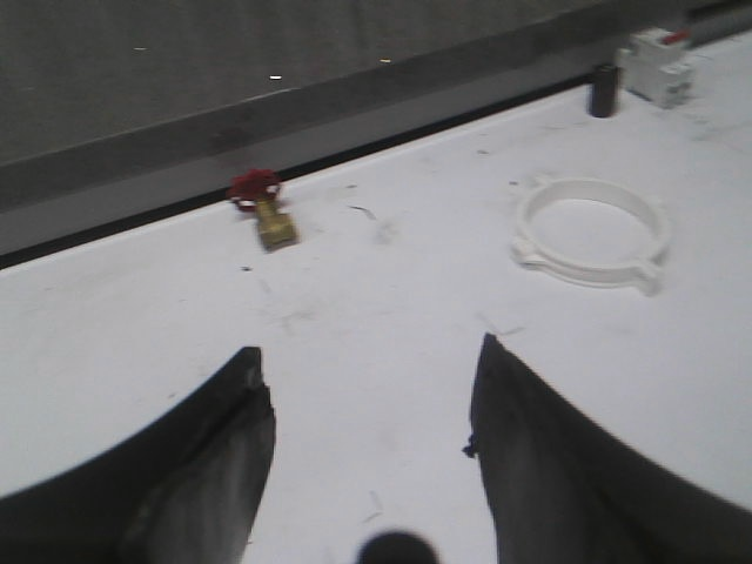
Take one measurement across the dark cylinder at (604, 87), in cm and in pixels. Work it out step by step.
True size ~ 5.6 cm
Opposite edges: (601, 117), (607, 63)
Size in the image = sqrt((607 - 601)**2 + (117 - 63)**2) = 54 px
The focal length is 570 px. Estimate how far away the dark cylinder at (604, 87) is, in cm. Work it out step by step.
Distance = focal length * true size / size in the image = 570 * 5.6 / 54 = 59.1 cm
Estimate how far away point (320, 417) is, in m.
0.384
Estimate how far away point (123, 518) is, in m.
0.061
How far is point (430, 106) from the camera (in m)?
0.630
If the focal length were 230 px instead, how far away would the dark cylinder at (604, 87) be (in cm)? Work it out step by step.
Distance = focal length * true size / size in the image = 230 * 5.6 / 54 = 23.9 cm
